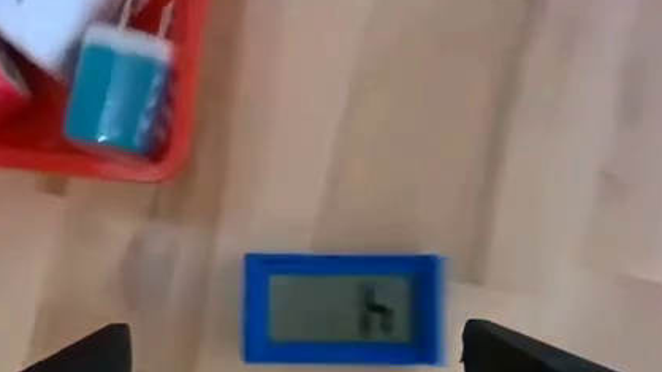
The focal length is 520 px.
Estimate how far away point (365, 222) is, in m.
0.181
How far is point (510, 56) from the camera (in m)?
0.181
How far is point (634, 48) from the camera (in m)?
0.180
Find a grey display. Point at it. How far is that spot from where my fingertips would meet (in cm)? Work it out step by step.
Where the fingertips would meet: pixel (309, 349), depth ≈ 10.9 cm
Grey display: pixel (342, 307), depth ≈ 16.7 cm
Forward = object depth - fingertip depth = 16.7 - 10.9 = 5.8 cm
Right of the fingertips ≈ 1.6 cm
Down from the fingertips ≈ -0.3 cm
Total distance = √(forward² + right² + down²) = √(5.8² + 1.6² + (-0.3)²) = 6.0 cm
